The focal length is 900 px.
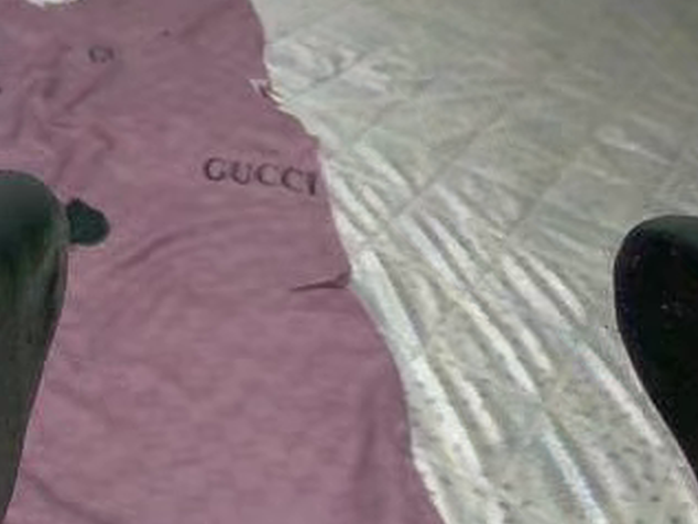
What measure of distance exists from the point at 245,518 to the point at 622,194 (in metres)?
0.588

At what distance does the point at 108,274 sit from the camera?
0.646 meters

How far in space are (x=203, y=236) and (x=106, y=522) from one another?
0.273 m

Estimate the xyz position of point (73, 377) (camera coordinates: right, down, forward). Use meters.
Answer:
(-0.175, 0.073, 0.562)

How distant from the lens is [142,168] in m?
0.754

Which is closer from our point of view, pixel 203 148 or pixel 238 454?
pixel 238 454

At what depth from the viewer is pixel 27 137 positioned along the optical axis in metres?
0.749

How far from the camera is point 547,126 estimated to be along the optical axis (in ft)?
3.390

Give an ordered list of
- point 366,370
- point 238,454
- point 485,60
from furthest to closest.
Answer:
1. point 485,60
2. point 366,370
3. point 238,454

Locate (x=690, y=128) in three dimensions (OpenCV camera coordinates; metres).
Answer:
(0.421, -0.166, 1.117)

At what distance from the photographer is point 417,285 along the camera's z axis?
0.741m

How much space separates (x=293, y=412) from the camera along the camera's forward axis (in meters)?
0.581

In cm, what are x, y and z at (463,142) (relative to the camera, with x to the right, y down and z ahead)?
(12.1, -12.9, 95.4)

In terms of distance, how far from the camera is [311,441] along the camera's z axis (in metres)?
0.564

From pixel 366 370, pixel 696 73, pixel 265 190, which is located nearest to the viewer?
pixel 366 370

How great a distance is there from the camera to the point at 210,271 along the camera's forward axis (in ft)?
2.203

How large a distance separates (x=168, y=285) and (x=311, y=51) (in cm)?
49.3

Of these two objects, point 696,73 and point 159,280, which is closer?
point 159,280

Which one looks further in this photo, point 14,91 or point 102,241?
point 14,91

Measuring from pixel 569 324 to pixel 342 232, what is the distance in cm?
20.3

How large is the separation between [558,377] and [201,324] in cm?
27.1

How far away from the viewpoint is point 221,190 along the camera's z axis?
2.475 ft

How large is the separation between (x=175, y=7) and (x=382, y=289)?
46.8 cm
